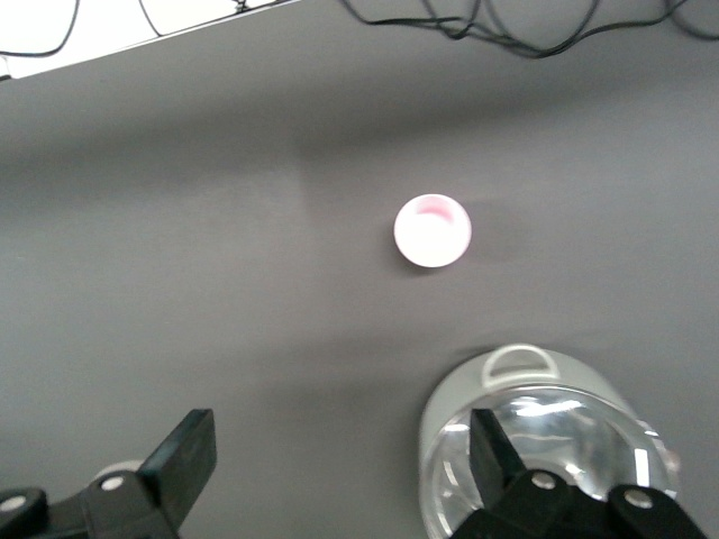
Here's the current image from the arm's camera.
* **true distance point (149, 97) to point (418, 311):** 46.0 centimeters
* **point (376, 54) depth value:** 52.9 centimeters
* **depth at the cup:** 52.2 centimeters
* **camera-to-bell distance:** not in this picture
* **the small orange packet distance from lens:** no small orange packet visible
